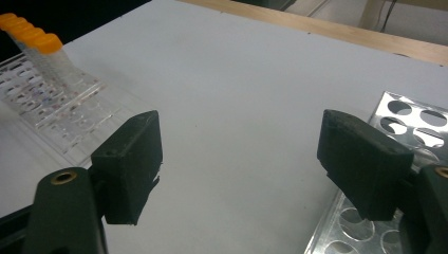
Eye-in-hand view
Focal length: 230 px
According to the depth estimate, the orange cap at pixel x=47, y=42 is 9 in from the camera.
